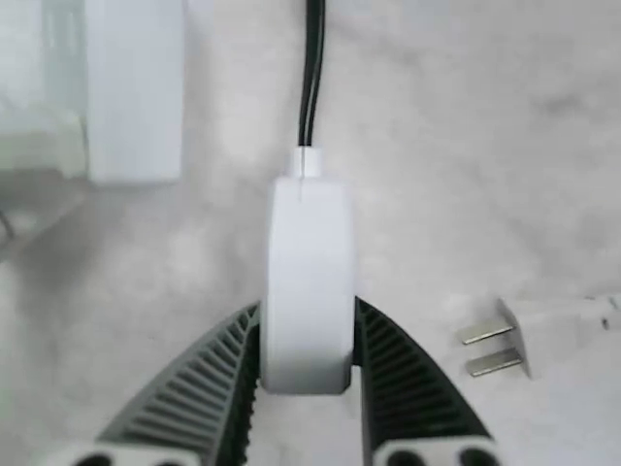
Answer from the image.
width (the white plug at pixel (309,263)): 2.1 cm.
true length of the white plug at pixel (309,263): 5.8 cm.
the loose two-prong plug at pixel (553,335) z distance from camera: 12.6 cm.
